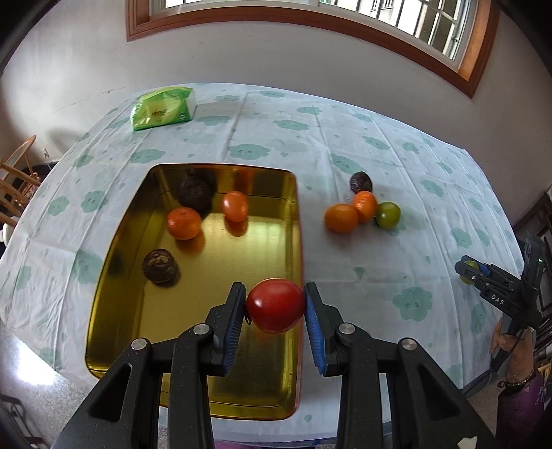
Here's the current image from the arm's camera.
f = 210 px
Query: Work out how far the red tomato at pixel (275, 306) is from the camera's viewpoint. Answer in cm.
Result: 10.0 cm
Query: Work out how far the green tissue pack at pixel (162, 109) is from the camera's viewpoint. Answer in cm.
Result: 32.7 cm
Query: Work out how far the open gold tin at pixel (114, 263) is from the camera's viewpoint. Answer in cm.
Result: 15.8 cm
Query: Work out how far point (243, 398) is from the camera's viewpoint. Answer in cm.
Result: 14.4 cm
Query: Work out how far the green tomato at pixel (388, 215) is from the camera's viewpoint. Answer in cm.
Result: 24.2 cm
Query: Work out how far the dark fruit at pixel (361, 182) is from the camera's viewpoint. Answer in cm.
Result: 27.0 cm
